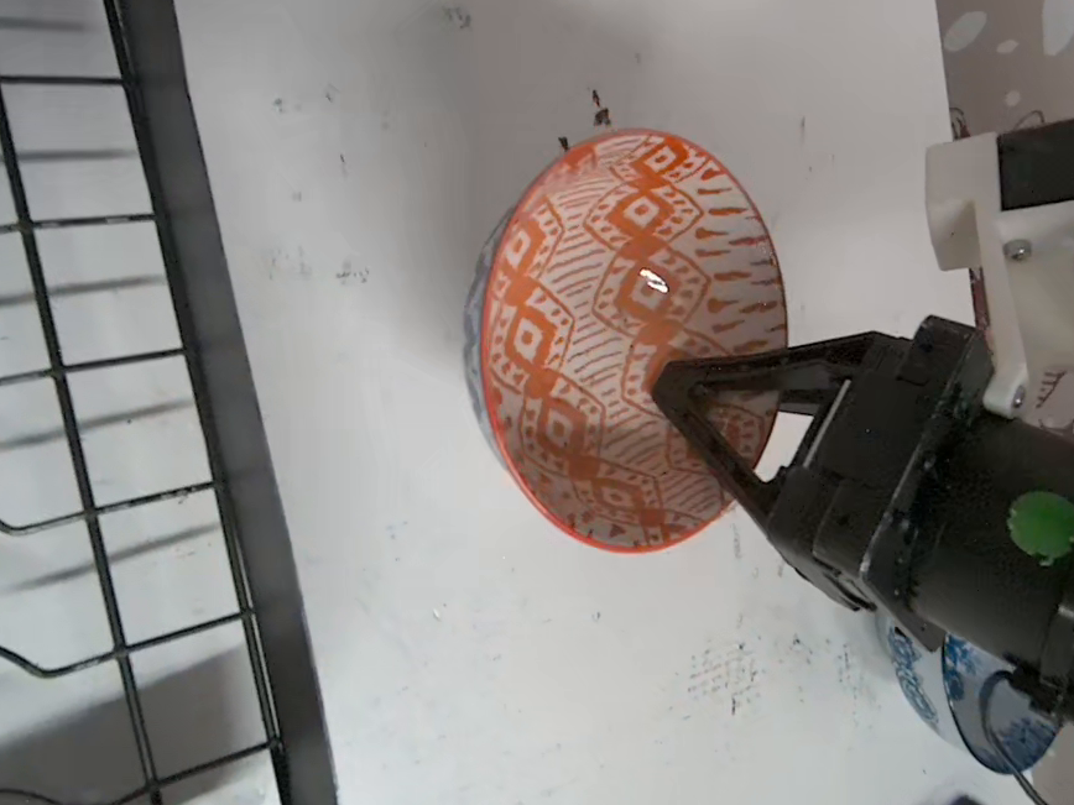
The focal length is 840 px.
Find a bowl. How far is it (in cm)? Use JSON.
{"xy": [627, 356], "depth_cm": 28.8}
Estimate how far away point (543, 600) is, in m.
0.320
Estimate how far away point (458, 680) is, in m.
0.298
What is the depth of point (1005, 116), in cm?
54.1
